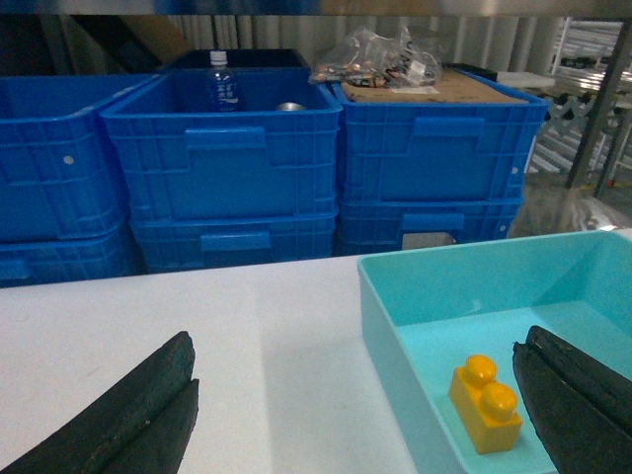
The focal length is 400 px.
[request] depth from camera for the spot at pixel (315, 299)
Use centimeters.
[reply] approx. 51.5 centimeters
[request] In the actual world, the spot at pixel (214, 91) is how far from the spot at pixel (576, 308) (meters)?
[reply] approx. 0.730 meters
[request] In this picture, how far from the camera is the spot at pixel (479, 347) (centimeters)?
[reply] approx. 43.3 centimeters
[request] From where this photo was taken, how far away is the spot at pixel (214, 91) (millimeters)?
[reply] approx. 802 millimeters
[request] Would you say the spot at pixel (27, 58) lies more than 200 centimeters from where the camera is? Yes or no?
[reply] no
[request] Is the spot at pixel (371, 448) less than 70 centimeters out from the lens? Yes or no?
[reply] yes
